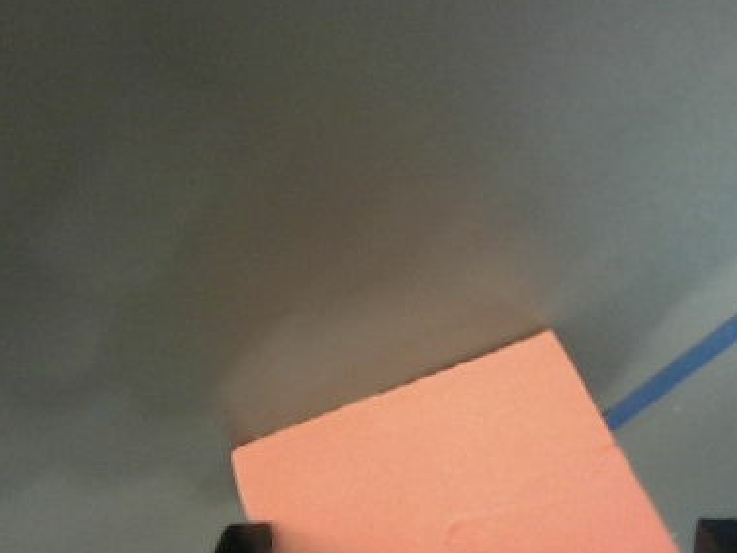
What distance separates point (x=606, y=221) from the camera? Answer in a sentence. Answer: Point (x=606, y=221) sits about 15.3 centimetres away.
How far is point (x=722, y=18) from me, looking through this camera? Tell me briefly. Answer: About 12.6 centimetres from the camera.
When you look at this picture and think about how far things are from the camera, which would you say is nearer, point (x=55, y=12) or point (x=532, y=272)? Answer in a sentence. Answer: Point (x=55, y=12) is closest.
